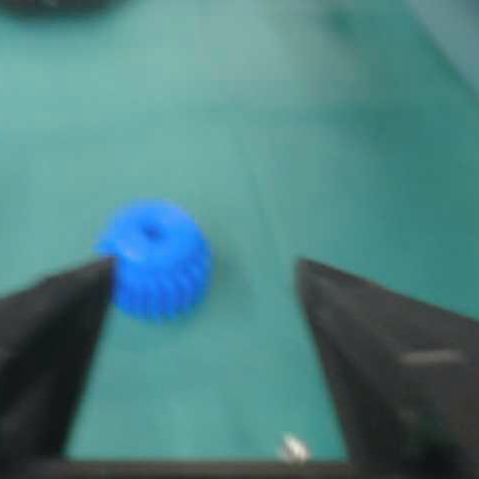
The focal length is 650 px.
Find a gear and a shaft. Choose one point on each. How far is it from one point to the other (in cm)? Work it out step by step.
Gear: pixel (157, 259), depth ≈ 35.7 cm
Shaft: pixel (291, 447), depth ≈ 32.8 cm
Offset in the image plane ≈ 11.8 cm
Depth offset = 35.7 − 32.8 = 2.9 cm
Total distance = √(offset in the image plane² + depth offset²) = √(11.8² + 2.9²) = 12.2 cm
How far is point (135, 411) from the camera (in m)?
0.339
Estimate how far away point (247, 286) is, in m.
0.402
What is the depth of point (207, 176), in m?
0.475
